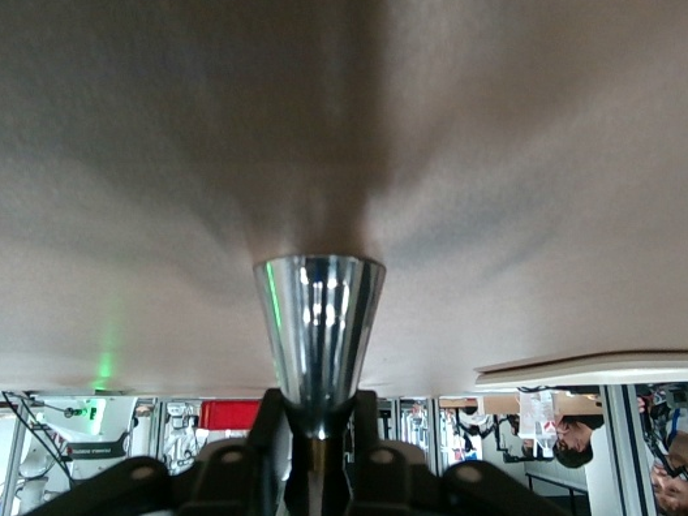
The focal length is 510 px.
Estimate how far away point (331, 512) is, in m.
0.13
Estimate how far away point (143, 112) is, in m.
0.07
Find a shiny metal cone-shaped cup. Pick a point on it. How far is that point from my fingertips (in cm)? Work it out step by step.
Where the fingertips would meet: at (319, 437), depth ≈ 16.4 cm
Shiny metal cone-shaped cup: at (318, 299), depth ≈ 13.3 cm
Forward = object depth - fingertip depth = 13.3 - 16.4 = -3.1 cm
Right of the fingertips ≈ 0.2 cm
Down from the fingertips ≈ -4.9 cm
Distance = sqrt(forward^2 + right^2 + down^2) = sqrt((-3.1)^2 + 0.2^2 + (-4.9)^2) = 5.8 cm
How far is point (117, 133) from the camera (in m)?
0.07
